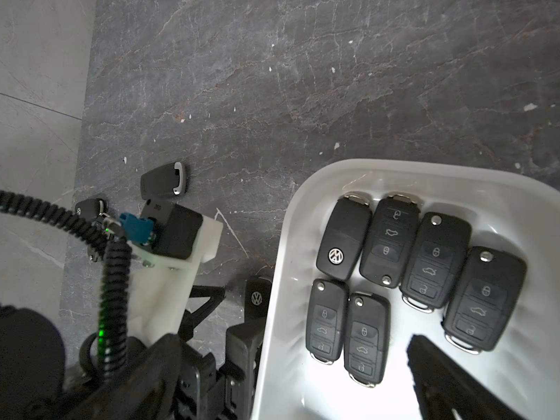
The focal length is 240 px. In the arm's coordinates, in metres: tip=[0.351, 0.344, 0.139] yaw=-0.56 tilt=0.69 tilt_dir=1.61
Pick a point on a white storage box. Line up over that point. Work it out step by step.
White storage box: at (519, 178)
Spot straight below the gripper: (356, 285)
Offset right in the image ~ 0.091 m
Offset up in the image ~ 0.068 m
Image right, in the arm's axes = (cos(yaw), sin(yaw)) = (cos(-0.56), sin(-0.56)) = (0.847, -0.531)
Image up, in the arm's axes = (-sin(yaw), cos(yaw)) = (0.531, 0.847)
Move = offset right * image right + offset up * image up = 0.091 * (0.847, -0.531) + 0.068 * (0.531, 0.847) = (0.113, 0.009) m
Goal = tip + move = (0.351, 0.344) + (0.113, 0.009) = (0.464, 0.353) m
Length of the move = sqrt(0.113**2 + 0.009**2) = 0.113 m
Already lined up (within 0.02 m)? 0.113 >= 0.02, so no
